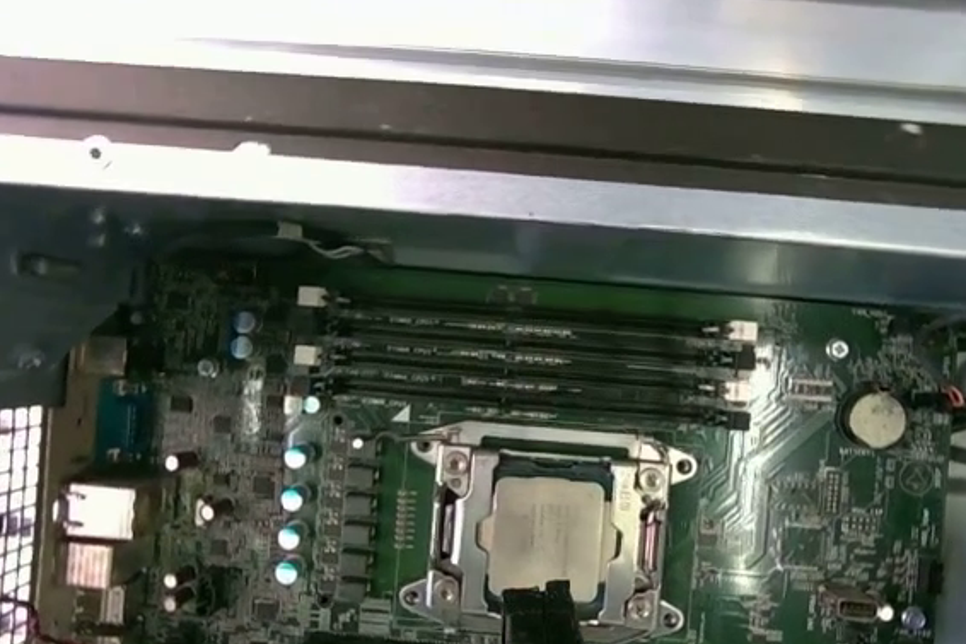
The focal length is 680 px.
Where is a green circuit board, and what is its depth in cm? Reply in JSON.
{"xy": [792, 508], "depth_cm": 24.4}
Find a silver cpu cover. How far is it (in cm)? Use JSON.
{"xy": [538, 508], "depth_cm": 23.7}
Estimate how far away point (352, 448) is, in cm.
24.1
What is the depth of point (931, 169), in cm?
9.3
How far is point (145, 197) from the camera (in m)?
0.101
